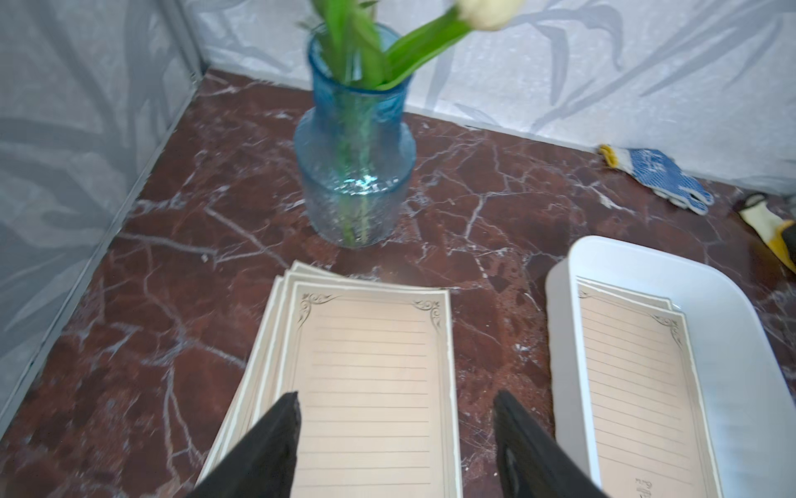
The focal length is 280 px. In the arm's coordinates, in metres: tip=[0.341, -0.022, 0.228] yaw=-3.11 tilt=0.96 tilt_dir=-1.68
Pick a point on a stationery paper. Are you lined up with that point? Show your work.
Stationery paper: pixel (651, 424)
Where the gripper would land if lowered straight down: (357, 403)
Error right in the picture ≈ 0.342 m
Error up in the picture ≈ -0.024 m
Picture right, in the arm's axes = (cos(yaw), sin(yaw)) = (cos(-3.11), sin(-3.11)) = (-1.000, -0.032)
Picture up, in the arm's axes = (-sin(yaw), cos(yaw)) = (0.032, -1.000)
Move = error right × picture right + error up × picture up = 0.342 × (-1.000, -0.032) + (-0.024) × (0.032, -1.000) = (-0.343, 0.013) m
New position = tip + move = (0.341, -0.022) + (-0.343, 0.013) = (-0.002, -0.009) m
Distance to move = √((-0.343)² + 0.013²) = 0.343 m
Lined up (within 0.02 m)? 0.343 ≥ 0.02, so no
